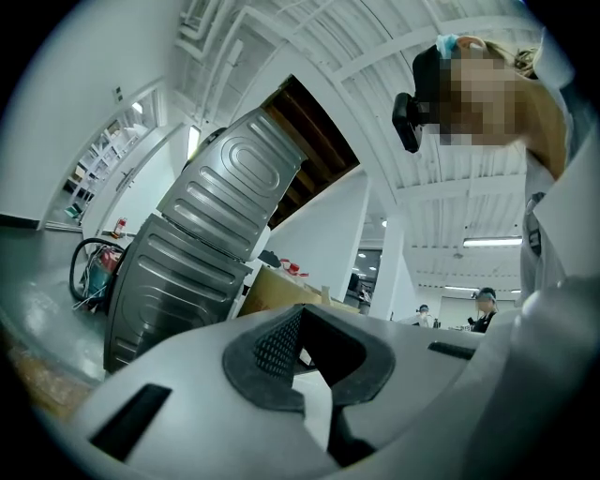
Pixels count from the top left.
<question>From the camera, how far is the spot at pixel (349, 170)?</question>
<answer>roughly 1.7 m</answer>
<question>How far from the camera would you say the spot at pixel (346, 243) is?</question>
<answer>roughly 1.4 m</answer>
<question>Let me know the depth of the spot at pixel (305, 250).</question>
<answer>roughly 1.7 m</answer>
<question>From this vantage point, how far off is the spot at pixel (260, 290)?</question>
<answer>roughly 0.9 m</answer>
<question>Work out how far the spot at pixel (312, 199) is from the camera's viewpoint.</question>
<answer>roughly 2.2 m</answer>
